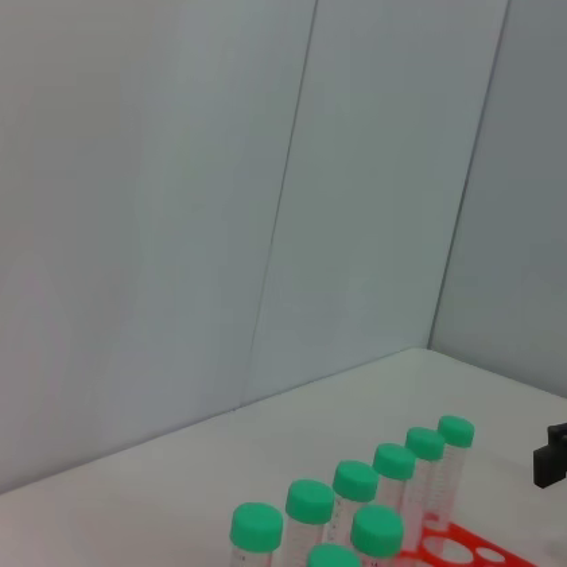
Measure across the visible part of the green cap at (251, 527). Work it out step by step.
Physical span ≈ 1.9 cm
Edge pixels: (232, 525), (281, 530)
Span in pixels = √((281 − 232)² + (530 − 525)²) = 49 px
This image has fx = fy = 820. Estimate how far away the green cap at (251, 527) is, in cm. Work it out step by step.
Depth = focal length × physical span / span in pixels = 820 × 1.9 / 49 = 31.8 cm
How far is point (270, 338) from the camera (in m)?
0.745
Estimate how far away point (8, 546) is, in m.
0.470
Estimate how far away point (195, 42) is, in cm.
56.6
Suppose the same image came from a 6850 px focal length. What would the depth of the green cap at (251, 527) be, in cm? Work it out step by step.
Depth = focal length × physical span / span in pixels = 6850 × 1.9 / 49 = 265.6 cm
